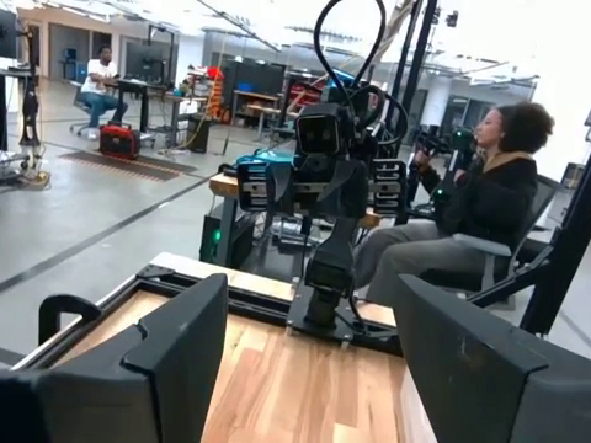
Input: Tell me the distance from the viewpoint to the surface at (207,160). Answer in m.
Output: 5.454 m
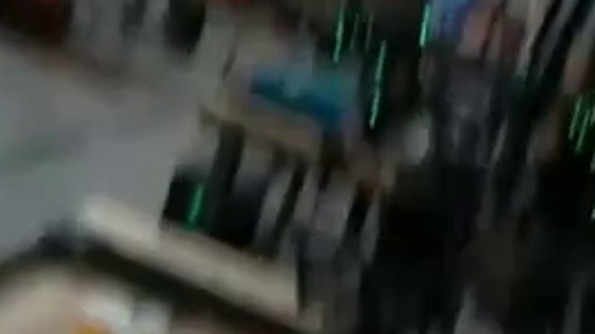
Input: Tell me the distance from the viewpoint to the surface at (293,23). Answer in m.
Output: 5.320 m
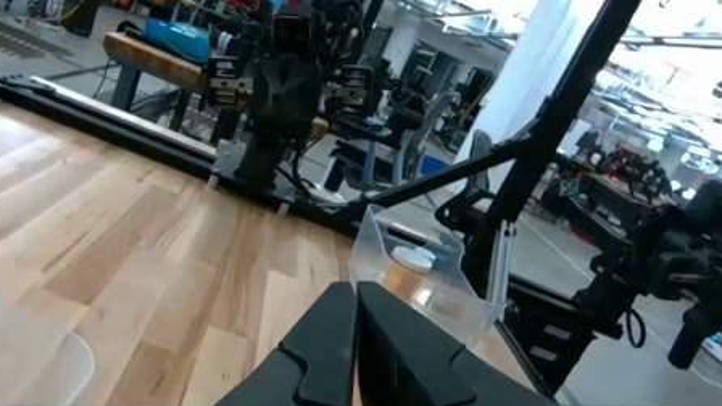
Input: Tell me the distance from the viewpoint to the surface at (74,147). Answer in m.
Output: 0.638 m
